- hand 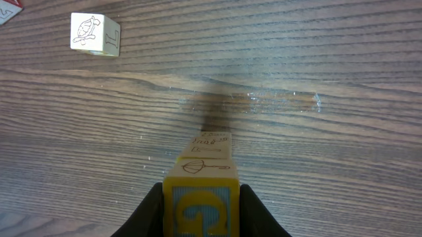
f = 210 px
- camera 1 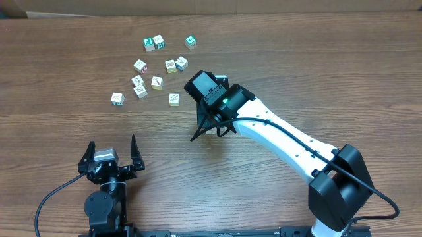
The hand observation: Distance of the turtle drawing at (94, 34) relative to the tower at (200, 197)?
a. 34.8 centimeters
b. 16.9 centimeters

b

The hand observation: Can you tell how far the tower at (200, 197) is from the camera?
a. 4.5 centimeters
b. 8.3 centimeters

b

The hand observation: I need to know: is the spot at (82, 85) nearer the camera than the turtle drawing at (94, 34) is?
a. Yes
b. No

b

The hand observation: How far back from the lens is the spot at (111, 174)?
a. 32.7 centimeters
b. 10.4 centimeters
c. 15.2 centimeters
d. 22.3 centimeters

d

